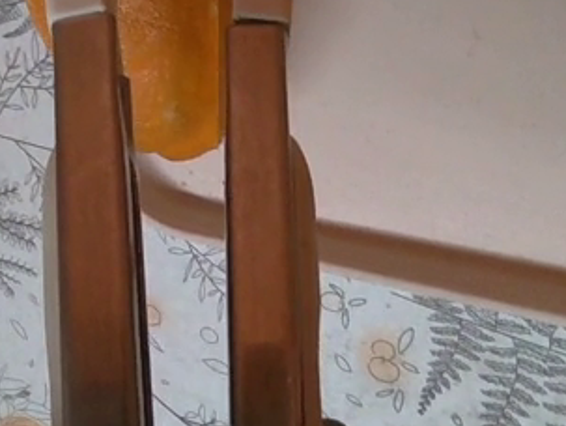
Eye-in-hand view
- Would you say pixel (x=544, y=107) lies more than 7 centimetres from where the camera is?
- Yes.
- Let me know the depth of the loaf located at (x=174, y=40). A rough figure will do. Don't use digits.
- Fourteen centimetres.
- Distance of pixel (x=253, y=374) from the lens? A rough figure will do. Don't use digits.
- Seven centimetres.
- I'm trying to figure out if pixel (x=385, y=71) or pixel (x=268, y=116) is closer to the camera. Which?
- Pixel (x=268, y=116).
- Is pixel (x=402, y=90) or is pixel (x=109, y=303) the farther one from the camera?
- Pixel (x=402, y=90).
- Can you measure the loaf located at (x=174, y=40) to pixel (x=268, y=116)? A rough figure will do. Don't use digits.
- Seven centimetres.
